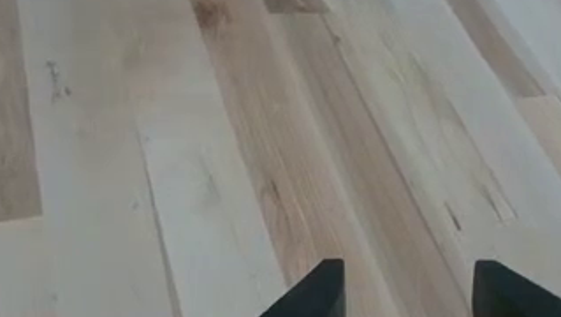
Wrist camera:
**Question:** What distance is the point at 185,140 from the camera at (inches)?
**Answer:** ~11.1 in

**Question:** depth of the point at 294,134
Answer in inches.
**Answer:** ~11.7 in

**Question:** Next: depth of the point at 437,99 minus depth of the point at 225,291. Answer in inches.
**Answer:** ~3.8 in

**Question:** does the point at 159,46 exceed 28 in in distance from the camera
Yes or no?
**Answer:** no

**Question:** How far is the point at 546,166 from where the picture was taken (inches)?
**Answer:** ~12.5 in

